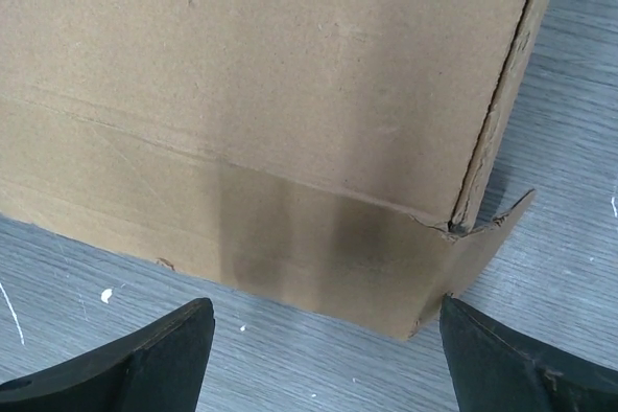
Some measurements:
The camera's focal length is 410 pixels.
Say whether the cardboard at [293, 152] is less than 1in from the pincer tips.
No
